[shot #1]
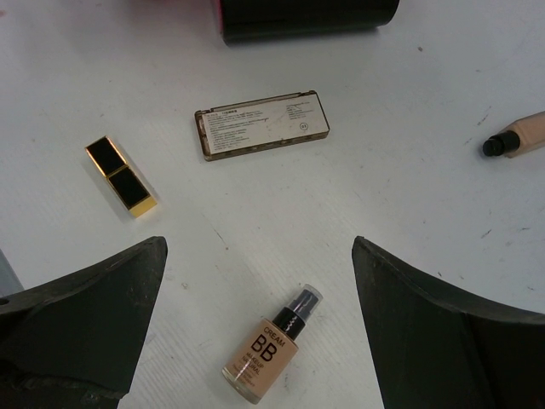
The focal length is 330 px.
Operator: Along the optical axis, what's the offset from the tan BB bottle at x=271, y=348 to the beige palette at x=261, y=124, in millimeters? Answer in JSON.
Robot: {"result_mm": 84}
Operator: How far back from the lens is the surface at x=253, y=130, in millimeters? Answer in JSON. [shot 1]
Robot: {"result_mm": 327}
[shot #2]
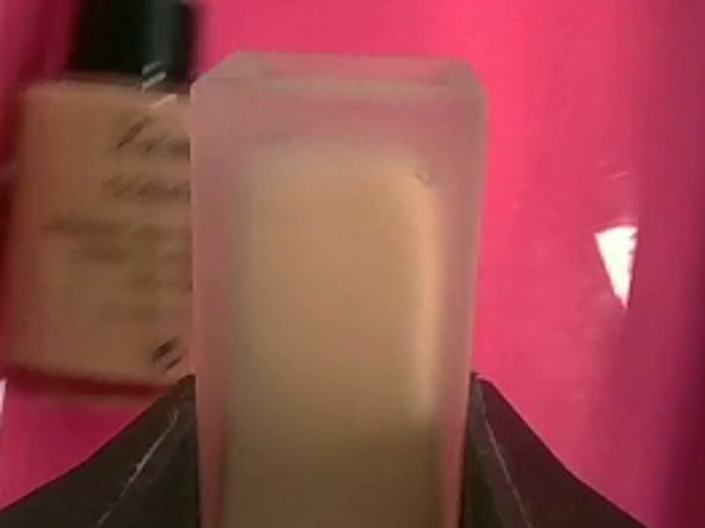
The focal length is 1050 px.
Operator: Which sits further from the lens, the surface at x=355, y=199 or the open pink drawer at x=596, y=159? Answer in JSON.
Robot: {"result": "open pink drawer at x=596, y=159"}
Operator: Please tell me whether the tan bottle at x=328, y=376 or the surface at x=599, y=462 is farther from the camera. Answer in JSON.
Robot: {"result": "surface at x=599, y=462"}
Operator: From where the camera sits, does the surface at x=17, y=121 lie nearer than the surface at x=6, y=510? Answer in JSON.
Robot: {"result": false}
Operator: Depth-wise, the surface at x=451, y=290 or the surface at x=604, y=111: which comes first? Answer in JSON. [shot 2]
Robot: {"result": "surface at x=451, y=290"}
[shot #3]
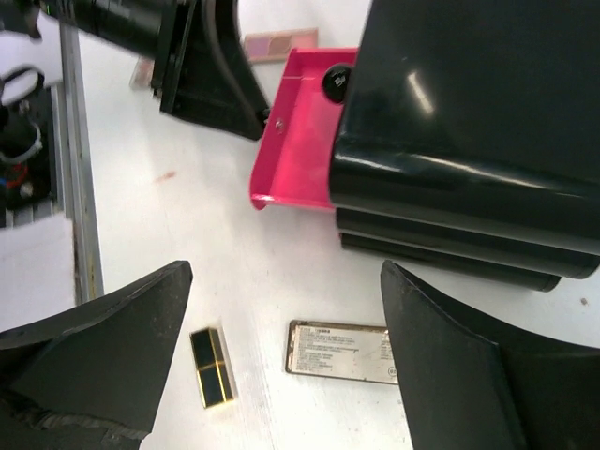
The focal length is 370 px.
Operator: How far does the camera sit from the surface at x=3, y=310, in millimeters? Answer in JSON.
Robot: {"result_mm": 449}
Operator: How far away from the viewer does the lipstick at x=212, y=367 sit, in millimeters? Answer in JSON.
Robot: {"result_mm": 362}
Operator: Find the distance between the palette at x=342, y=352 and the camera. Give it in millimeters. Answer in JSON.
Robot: {"result_mm": 355}
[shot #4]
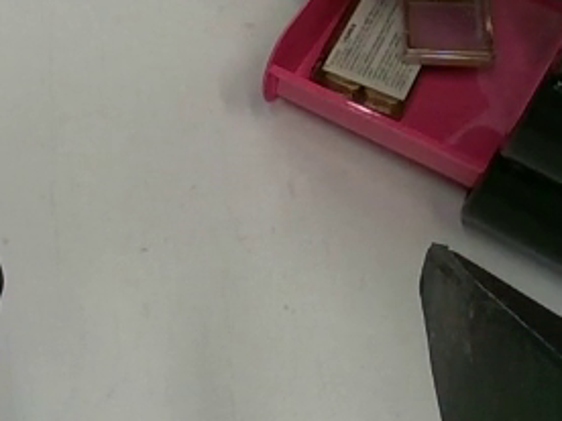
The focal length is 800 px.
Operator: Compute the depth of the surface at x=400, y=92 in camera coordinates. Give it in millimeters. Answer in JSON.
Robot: {"result_mm": 403}
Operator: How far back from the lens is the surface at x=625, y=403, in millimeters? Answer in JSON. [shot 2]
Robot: {"result_mm": 210}
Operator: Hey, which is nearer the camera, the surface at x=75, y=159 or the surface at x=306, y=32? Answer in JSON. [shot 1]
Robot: {"result": "surface at x=75, y=159"}
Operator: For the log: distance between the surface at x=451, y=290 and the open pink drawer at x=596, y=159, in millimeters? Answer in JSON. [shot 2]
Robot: {"result_mm": 103}
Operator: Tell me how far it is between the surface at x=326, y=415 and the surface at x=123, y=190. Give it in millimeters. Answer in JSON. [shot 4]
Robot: {"result_mm": 144}
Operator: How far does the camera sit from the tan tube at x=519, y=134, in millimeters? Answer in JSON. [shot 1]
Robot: {"result_mm": 336}
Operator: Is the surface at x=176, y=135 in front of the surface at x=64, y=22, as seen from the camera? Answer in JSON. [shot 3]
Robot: {"result": false}
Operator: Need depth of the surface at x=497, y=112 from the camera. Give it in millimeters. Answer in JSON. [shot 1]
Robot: {"result_mm": 378}
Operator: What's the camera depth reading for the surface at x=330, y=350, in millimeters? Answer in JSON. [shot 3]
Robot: {"result_mm": 358}
